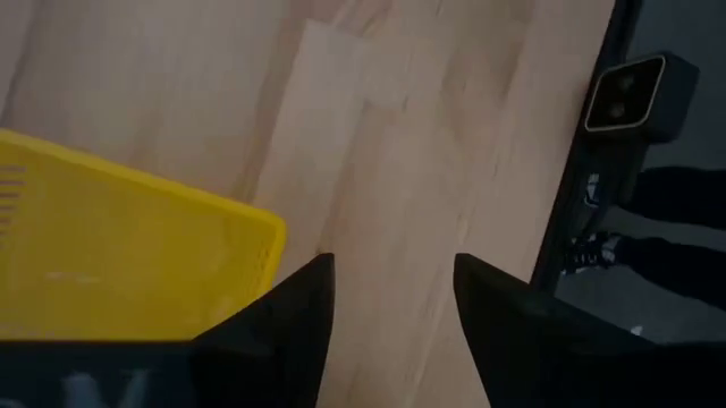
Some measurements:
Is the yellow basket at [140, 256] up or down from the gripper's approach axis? down
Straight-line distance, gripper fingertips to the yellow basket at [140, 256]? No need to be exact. 17 centimeters
